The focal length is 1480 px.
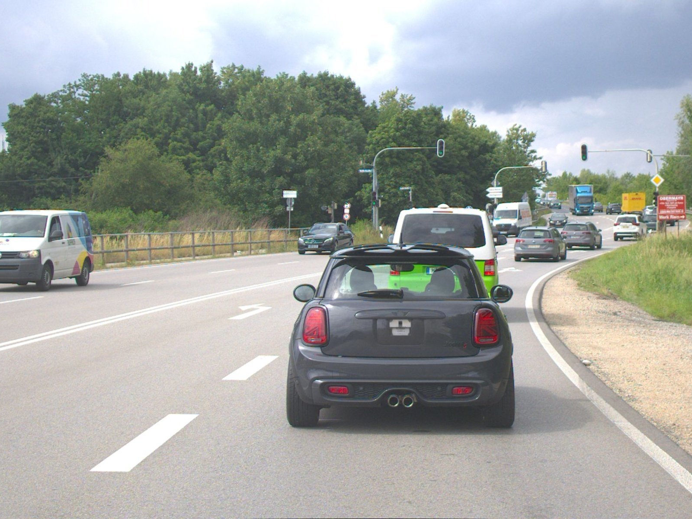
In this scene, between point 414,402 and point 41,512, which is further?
point 414,402

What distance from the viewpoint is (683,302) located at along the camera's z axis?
31.9 meters

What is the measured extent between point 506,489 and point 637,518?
1114 millimetres

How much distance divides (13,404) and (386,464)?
14.8 feet

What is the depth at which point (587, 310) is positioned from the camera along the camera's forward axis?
29.4m

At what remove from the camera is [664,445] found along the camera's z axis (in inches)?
415

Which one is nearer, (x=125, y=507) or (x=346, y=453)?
(x=125, y=507)

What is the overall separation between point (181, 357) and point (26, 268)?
18.8 metres

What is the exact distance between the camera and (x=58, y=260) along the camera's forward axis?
35.9 metres

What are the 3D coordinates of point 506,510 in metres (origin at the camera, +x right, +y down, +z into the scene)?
(0.88, 1.37, 8.13)

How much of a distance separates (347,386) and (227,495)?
85.5 inches

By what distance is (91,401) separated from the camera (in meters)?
13.3

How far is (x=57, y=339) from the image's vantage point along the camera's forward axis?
67.6ft

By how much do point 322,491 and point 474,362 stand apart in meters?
2.20

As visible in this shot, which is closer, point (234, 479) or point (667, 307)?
point (234, 479)

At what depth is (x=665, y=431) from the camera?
441 inches

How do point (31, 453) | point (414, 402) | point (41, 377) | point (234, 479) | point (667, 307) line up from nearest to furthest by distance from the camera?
point (234, 479) → point (31, 453) → point (414, 402) → point (41, 377) → point (667, 307)

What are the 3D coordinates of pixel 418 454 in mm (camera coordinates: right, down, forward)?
(498, 1329, 10166)

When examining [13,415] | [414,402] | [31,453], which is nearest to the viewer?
[31,453]

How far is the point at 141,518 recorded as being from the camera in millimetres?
7803

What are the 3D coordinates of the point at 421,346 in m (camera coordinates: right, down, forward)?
(0.55, 0.62, 10.75)

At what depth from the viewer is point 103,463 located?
967 centimetres

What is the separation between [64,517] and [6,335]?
45.3 feet
